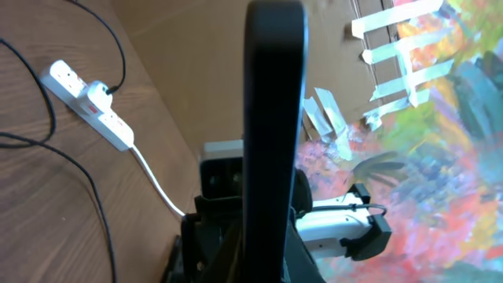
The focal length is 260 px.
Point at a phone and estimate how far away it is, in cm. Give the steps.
Pixel: (275, 118)
Edge pixels: (244, 141), (296, 141)
Span in the image = 296 − 244 = 52 px
Real span ≈ 1.0 cm
Distance from the camera = focal length × real span ÷ span in the image = 260 × 1.0 ÷ 52 = 5.0 cm
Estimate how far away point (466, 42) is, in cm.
89.8
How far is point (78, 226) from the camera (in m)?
0.38
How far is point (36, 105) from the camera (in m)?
0.39
